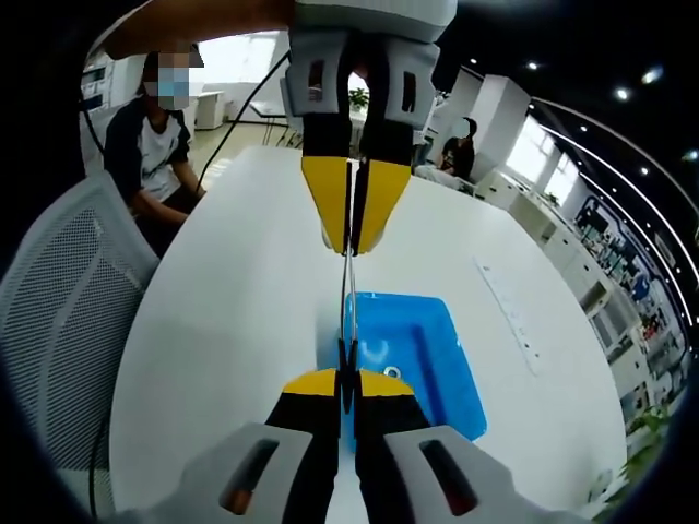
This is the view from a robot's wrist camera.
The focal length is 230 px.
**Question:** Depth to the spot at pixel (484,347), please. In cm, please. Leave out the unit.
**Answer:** 29.1

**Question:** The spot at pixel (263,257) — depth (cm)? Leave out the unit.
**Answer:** 30.1

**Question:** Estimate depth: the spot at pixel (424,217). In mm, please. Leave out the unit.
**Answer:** 537

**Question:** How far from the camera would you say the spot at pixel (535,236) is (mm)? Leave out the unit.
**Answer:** 2474

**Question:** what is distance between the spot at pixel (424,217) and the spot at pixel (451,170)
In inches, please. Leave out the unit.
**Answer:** 79.8

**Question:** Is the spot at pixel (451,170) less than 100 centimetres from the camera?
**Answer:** Nope.

